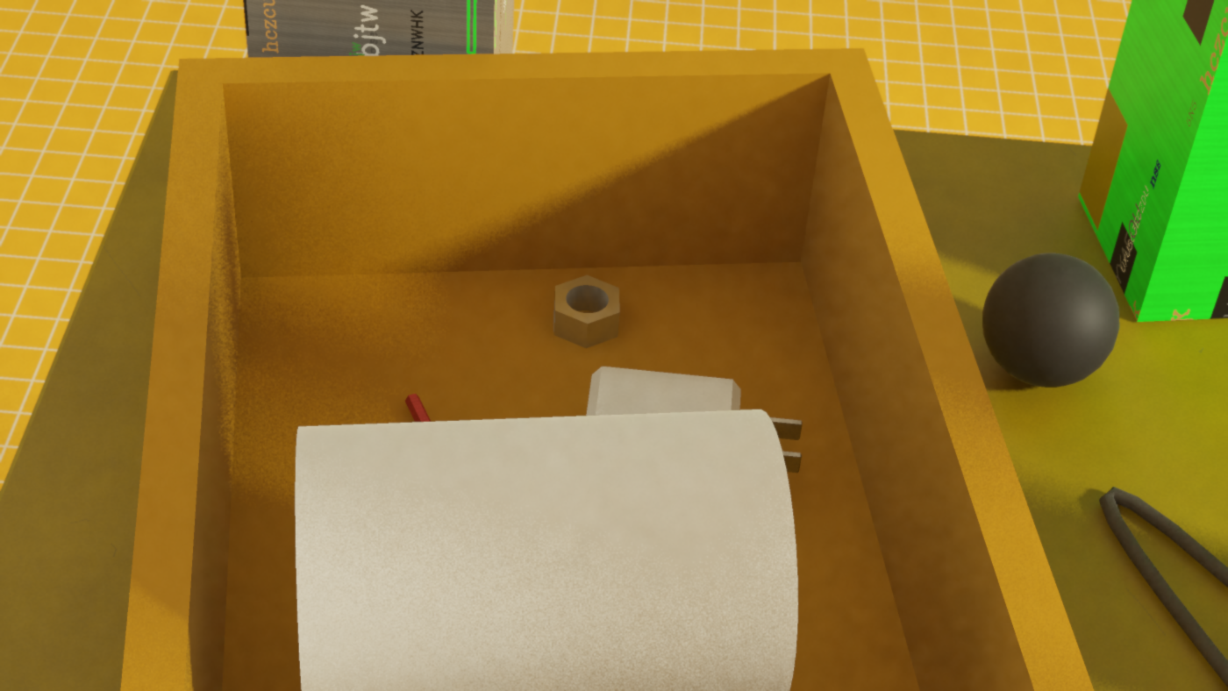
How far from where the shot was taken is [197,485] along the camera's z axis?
0.44 metres

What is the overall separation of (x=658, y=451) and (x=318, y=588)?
3.05 inches

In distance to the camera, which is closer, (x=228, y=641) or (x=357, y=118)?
(x=228, y=641)

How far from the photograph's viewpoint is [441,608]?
1.316ft

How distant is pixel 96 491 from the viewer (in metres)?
0.54

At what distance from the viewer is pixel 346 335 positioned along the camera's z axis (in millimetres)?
584

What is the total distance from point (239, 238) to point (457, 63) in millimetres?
87

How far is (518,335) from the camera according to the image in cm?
58.8

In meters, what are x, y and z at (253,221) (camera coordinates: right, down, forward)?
(-0.108, -0.037, 0.586)

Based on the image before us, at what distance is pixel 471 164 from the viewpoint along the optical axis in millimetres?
581

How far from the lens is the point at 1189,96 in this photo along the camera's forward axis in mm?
567

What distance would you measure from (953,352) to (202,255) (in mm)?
190

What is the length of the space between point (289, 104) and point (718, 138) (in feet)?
0.41

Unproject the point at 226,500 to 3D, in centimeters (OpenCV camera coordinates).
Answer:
(-10.2, 4.1, 51.9)

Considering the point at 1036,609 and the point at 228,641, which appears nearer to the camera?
the point at 1036,609

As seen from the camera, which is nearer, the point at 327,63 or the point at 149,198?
the point at 327,63

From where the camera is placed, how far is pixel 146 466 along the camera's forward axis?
44.2 centimetres

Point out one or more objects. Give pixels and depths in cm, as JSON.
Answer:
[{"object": "mug", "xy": [546, 554], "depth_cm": 40.4}]
